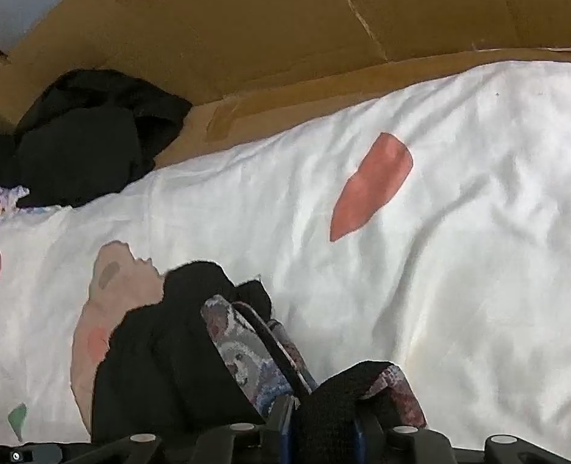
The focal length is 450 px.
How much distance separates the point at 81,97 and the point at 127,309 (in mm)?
297

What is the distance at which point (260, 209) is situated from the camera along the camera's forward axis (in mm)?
355

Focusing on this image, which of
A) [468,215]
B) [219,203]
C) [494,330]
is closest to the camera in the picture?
[494,330]

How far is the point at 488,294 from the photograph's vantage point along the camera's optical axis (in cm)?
21.9

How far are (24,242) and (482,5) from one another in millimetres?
611

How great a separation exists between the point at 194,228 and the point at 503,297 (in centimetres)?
26.4

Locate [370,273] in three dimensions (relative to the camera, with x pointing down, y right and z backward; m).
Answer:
(0.024, 0.051, -0.269)

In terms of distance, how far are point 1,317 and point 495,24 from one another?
0.663 meters

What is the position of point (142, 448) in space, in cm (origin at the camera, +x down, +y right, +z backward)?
(4.1, -2.9, -7.9)

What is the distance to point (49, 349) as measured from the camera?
0.466 metres

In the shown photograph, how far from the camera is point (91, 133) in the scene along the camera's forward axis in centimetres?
51.8

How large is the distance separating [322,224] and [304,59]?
188 millimetres

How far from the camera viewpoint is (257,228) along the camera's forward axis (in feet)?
1.141

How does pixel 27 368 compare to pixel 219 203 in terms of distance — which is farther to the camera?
pixel 27 368

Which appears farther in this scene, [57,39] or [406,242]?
[57,39]

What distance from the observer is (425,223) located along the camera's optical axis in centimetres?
25.8

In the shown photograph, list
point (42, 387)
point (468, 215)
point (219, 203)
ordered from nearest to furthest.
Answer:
point (468, 215) < point (219, 203) < point (42, 387)

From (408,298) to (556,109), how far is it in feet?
0.488

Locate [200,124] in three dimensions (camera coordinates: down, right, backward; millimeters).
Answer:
(-128, -100, -520)

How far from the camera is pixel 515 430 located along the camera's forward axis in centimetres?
17.9

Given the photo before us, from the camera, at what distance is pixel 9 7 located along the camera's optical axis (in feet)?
1.610

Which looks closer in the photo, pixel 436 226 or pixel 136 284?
pixel 436 226

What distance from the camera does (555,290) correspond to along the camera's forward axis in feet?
0.653
